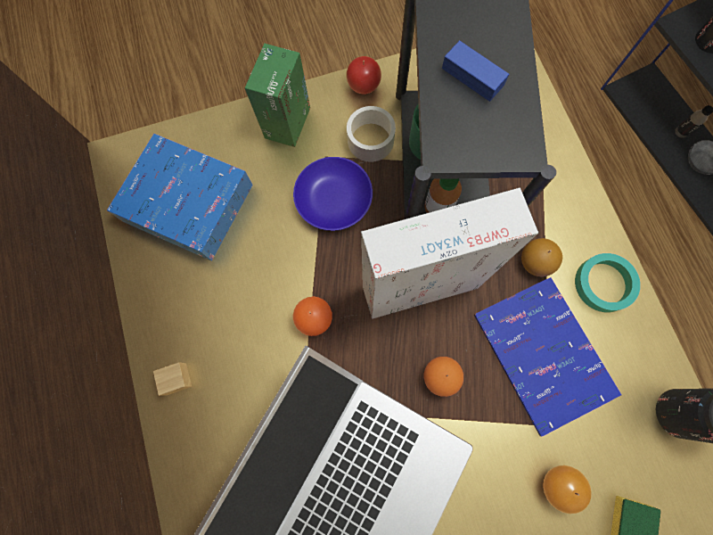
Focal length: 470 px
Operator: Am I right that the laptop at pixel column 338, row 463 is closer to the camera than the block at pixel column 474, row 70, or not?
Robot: no
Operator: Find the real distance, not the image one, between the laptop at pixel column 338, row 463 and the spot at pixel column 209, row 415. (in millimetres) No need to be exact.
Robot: about 234mm
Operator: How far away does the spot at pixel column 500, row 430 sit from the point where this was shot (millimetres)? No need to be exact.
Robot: about 791mm
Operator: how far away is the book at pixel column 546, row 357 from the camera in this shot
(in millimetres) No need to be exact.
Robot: about 809mm
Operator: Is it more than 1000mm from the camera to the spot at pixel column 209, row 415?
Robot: no
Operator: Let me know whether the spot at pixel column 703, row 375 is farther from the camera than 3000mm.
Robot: no
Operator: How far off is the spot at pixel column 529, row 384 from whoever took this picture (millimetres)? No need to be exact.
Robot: about 798mm
